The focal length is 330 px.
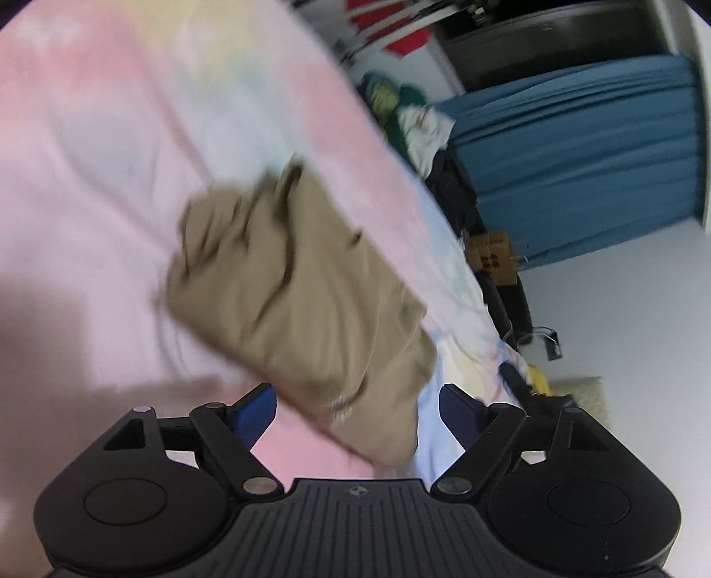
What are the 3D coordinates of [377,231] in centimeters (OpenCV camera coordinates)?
(2.6, -10.7, 45.5)

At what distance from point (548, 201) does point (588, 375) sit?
1.039 metres

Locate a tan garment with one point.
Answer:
[302, 293]

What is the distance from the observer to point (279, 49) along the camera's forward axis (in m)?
0.325

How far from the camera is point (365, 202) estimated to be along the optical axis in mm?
443

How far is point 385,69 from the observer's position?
1.328 meters

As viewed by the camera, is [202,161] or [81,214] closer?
[81,214]

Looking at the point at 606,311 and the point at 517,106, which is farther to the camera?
the point at 606,311

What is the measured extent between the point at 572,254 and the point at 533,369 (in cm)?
99.0

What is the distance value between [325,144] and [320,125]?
32mm

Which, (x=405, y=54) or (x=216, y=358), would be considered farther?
(x=405, y=54)

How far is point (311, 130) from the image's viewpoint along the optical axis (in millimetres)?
365

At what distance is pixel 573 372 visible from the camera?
1.564 meters

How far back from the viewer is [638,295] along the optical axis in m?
1.499

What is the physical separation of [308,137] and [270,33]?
6.68 inches

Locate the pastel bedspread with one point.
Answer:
[88,133]

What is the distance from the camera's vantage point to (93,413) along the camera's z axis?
0.112m

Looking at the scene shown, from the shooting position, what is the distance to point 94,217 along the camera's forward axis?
5.10 inches

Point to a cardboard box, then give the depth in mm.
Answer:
(493, 257), 1796 mm

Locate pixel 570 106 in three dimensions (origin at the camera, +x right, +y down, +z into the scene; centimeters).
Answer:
(107.8, -103.5, 120.4)
